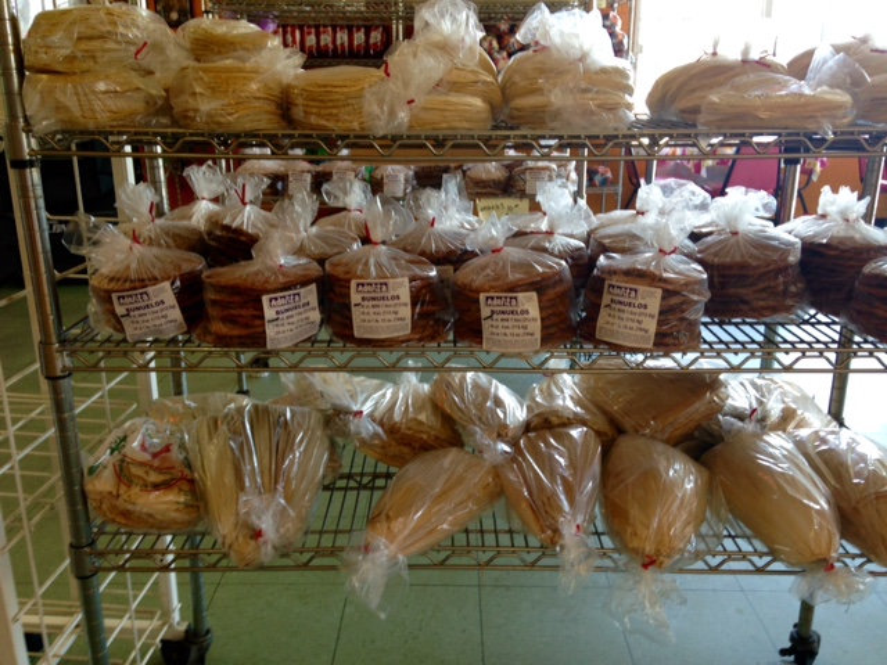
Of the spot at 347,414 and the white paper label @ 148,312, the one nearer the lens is the white paper label @ 148,312.
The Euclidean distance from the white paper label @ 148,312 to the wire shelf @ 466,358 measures 0.45 metres.
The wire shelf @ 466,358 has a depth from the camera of 1.46 metres.
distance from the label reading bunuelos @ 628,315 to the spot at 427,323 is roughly 0.27 metres
